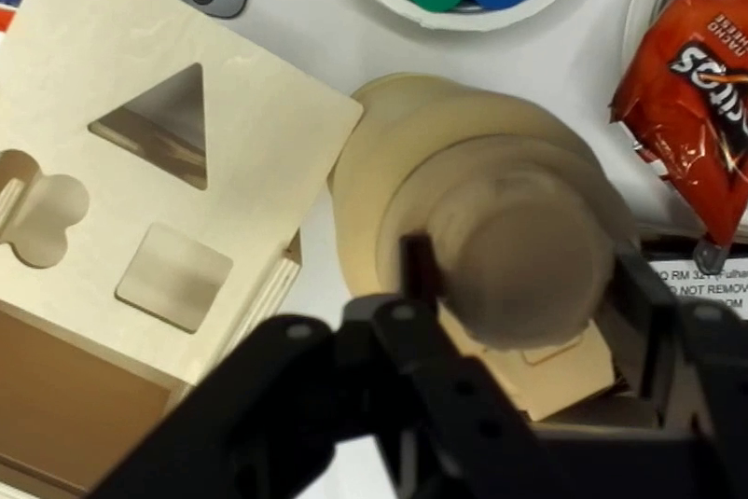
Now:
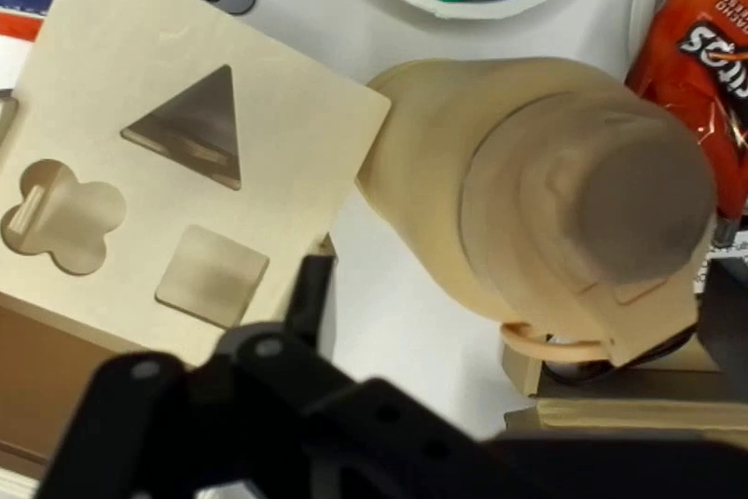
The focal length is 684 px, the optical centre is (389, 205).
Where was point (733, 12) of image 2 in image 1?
[725, 34]
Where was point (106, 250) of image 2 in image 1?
[67, 244]
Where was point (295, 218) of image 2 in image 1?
[260, 222]
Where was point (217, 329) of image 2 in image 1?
[179, 329]
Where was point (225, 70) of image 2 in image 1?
[196, 68]
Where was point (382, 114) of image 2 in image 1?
[353, 122]
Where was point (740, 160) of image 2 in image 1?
[730, 186]
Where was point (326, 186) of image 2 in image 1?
[293, 191]
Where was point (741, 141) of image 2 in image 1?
[732, 166]
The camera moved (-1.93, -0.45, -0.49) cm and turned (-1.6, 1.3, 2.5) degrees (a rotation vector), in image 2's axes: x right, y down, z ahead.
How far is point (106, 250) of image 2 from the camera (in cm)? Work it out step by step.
Match in image 1: (67, 244)
Lens distortion: small
With the camera's turn undone = (67, 244) rotated by (1.6, -1.3, -2.5) degrees = (50, 240)
Parallax in x = 50 - 106 = -56 px
Pixels from centre = 50 - 389 = -339 px
Depth = (focal length · move right - pixels from centre · move ahead) / parallax = (684 · (-1.93) - (-339) · (-0.49)) / (-56) = (-1320.12 - 166.11) / (-56) = -1486.23 / (-56) = 26.5 cm
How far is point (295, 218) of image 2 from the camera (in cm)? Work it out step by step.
Match in image 1: (260, 222)
Lens distortion: small
With the camera's turn undone = (260, 222) rotated by (1.6, -1.3, -2.5) degrees = (244, 209)
Parallax in x = 244 - 295 = -51 px
Pixels from centre = 244 - 389 = -145 px
Depth = (focal length · move right - pixels from centre · move ahead) / parallax = (684 · (-1.93) - (-145) · (-0.49)) / (-51) = (-1320.12 - 71.05) / (-51) = -1391.17 / (-51) = 27.3 cm
